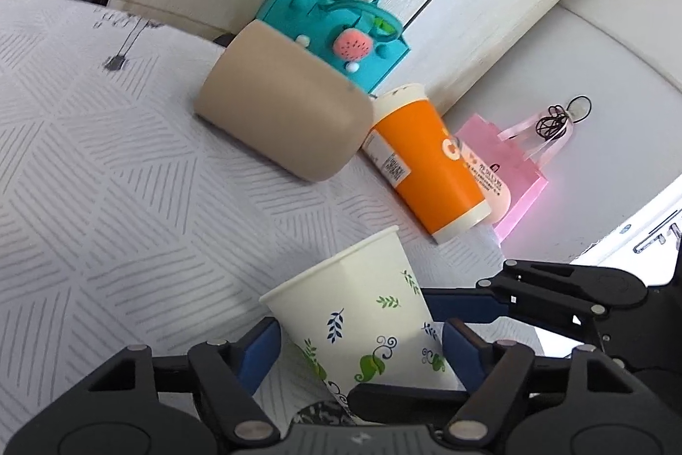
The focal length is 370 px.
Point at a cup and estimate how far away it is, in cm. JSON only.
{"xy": [355, 313], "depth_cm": 13.3}
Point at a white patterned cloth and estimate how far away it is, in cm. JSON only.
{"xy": [115, 223], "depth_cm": 14.4}
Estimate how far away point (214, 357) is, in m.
0.094
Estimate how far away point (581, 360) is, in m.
0.079
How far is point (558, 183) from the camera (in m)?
0.815
